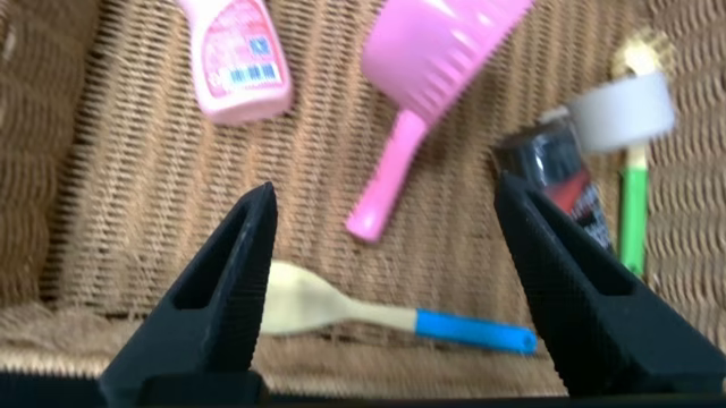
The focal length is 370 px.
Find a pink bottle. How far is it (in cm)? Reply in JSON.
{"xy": [236, 57], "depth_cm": 20.2}
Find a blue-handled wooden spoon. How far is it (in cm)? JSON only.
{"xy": [374, 320], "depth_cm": 20.9}
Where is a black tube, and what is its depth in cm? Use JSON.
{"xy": [558, 170], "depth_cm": 20.6}
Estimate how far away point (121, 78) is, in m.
0.222
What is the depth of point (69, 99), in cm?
20.4
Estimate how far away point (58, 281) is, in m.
0.204
